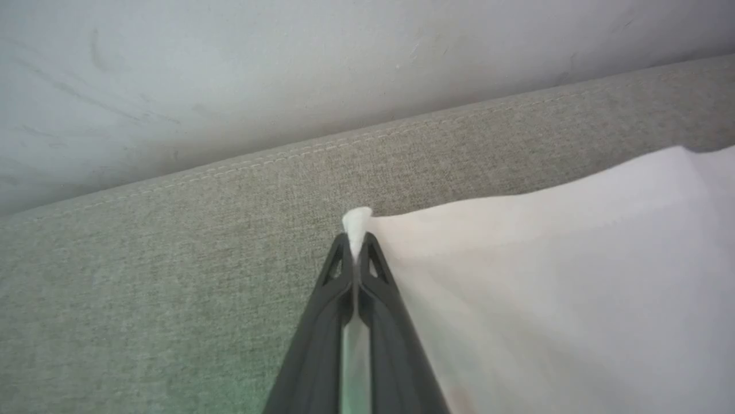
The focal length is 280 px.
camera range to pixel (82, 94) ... 17 cm
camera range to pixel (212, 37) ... 15 cm
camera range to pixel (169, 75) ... 17 cm
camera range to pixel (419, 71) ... 19 cm
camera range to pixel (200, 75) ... 17 cm
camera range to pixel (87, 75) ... 16 cm
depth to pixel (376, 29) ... 16 cm
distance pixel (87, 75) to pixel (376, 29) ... 17 cm
